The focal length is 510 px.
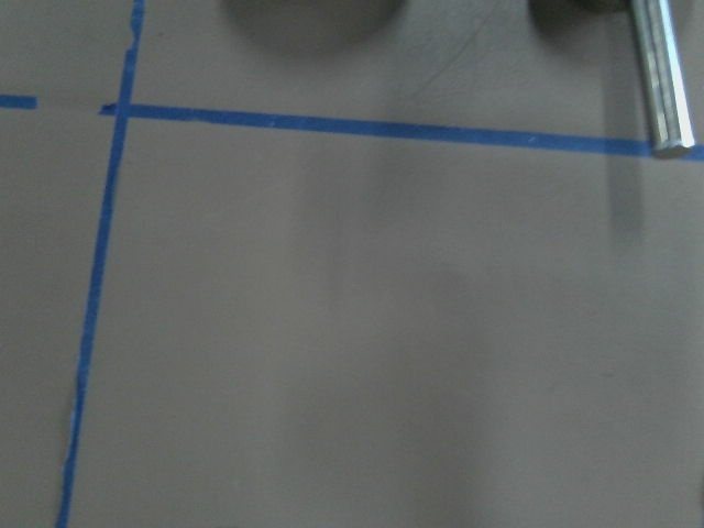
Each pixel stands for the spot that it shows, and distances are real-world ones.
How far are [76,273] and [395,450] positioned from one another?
255mm

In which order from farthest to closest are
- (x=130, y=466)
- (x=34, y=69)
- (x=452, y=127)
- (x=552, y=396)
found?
(x=34, y=69)
(x=130, y=466)
(x=452, y=127)
(x=552, y=396)

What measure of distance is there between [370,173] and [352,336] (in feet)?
0.351

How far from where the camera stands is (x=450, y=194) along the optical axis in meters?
0.325

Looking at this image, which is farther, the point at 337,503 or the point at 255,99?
the point at 255,99

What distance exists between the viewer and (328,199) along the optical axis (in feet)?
1.108

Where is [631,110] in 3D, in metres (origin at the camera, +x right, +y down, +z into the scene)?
(0.170, -0.093, 0.309)

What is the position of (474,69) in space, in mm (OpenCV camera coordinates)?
(78, -124, 327)

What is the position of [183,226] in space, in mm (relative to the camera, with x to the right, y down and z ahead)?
(-119, -25, 354)

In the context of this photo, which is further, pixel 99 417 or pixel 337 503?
pixel 99 417

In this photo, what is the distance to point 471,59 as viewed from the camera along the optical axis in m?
0.328

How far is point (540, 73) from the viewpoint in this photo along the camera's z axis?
1.050 ft

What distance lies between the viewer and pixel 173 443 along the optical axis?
0.345 m

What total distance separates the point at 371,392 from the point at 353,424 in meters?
0.023

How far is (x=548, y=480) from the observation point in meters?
0.303

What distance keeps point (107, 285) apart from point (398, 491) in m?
0.243

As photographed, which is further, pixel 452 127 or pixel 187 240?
pixel 187 240

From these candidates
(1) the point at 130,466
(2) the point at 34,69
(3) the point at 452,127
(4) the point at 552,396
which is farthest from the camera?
(2) the point at 34,69

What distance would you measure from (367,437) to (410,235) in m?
0.131

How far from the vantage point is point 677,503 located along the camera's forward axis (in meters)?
0.291

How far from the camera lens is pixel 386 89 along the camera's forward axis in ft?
1.102

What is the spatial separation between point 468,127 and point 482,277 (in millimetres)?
97

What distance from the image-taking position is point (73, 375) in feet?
1.184
